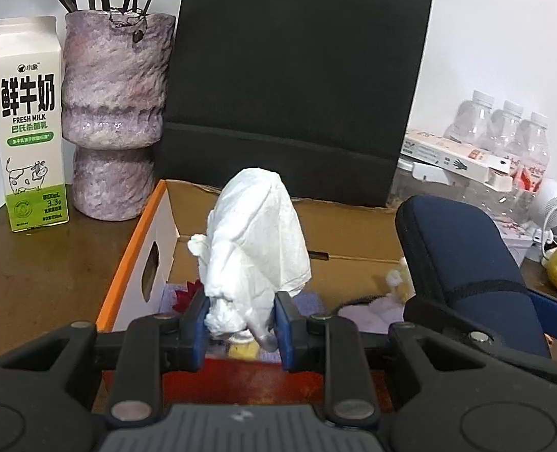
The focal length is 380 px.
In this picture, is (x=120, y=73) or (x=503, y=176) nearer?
(x=120, y=73)

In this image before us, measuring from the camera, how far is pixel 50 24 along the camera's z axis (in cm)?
30.5

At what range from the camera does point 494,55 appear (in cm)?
45.5

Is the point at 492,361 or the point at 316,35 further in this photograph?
the point at 316,35

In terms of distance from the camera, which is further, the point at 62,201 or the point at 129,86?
the point at 62,201

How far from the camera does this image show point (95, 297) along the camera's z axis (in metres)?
0.30

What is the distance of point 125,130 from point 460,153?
370 mm

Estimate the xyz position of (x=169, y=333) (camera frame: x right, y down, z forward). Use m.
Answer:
(-0.029, 0.029, 0.097)

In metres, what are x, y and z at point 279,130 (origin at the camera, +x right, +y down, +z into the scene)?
(0.002, -0.097, 0.383)

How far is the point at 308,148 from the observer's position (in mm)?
390

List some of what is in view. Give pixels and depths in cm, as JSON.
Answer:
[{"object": "crumpled white tissue", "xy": [255, 244], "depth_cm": 14.2}, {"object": "milk carton", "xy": [30, 122], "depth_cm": 31.4}, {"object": "black paper bag", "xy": [296, 81], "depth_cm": 36.1}, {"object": "open cardboard box", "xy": [164, 233], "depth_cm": 35.2}]

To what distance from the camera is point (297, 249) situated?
0.16 meters

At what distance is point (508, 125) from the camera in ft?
1.57

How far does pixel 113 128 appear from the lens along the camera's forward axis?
1.155 feet

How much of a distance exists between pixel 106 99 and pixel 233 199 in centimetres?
26.6

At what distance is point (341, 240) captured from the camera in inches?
16.87

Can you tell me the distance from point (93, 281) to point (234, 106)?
0.22 meters

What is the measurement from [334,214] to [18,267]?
0.33 metres
